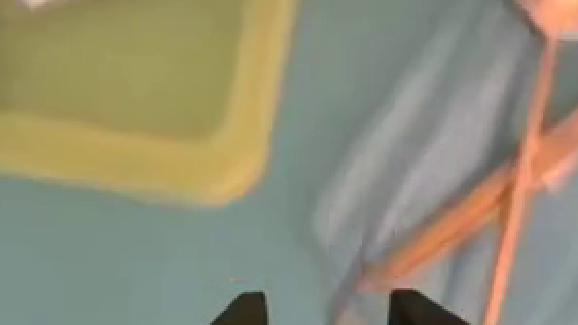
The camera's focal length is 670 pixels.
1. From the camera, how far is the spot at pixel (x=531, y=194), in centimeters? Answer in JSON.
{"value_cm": 30.7}
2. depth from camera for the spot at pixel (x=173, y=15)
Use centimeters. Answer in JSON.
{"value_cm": 26.9}
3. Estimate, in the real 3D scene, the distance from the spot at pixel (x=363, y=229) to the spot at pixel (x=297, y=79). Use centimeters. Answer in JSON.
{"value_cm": 7.3}
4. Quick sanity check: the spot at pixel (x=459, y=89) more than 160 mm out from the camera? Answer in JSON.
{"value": true}
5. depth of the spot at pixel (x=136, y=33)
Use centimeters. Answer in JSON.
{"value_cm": 26.8}
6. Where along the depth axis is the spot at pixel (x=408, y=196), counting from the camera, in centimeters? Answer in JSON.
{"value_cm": 29.9}
